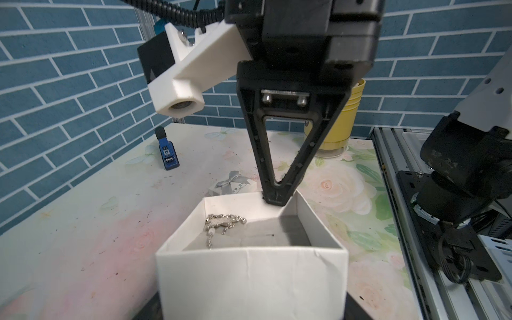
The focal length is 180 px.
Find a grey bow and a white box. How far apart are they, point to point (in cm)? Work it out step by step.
Grey bow: pixel (235, 177), depth ≈ 38.3 cm
White box: pixel (242, 282), depth ≈ 6.0 cm
Difference in the image plane ≈ 3.7 cm
Depth difference = 38.3 − 6.0 = 32.3 cm
Total distance = √(difference in the image plane² + depth difference²) = √(3.7² + 32.3²) = 32.5 cm
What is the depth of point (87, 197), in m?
0.414
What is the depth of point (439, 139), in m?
0.250
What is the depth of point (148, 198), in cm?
39.2
